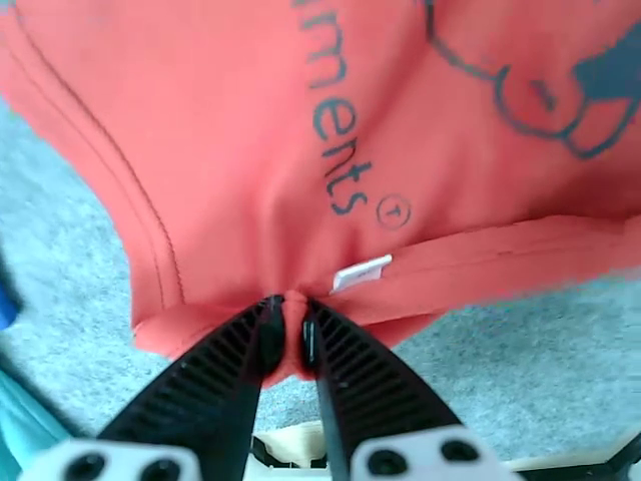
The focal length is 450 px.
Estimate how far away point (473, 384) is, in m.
0.212
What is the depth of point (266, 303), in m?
0.132
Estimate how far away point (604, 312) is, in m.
0.189
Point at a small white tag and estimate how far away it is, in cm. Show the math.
Pixel: (355, 275)
Edges: (333, 282), (387, 265)
Size in pixels = sqrt((387 - 333)^2 + (282 - 265)^2) = 57 px
Real size ≈ 1.8 cm
Distance from the camera = focal length * real size / size in pixels = 450 * 1.8 / 57 = 14.2 cm
